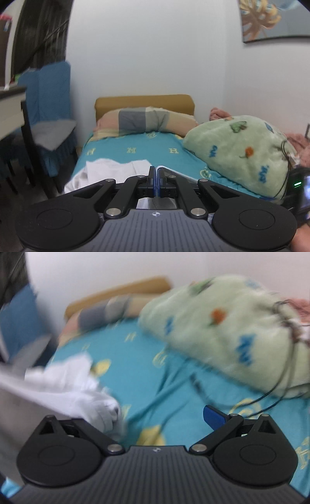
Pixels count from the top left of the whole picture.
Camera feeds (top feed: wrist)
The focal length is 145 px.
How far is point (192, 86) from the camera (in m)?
1.276
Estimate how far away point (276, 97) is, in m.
0.688
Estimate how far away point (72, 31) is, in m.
0.904
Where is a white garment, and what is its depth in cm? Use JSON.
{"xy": [110, 170], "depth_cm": 46.1}
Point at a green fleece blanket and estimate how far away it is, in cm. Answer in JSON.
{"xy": [236, 151], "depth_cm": 49.2}
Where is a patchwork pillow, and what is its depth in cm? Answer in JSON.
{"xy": [143, 121], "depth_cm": 87.0}
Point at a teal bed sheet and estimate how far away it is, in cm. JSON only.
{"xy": [139, 153], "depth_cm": 66.7}
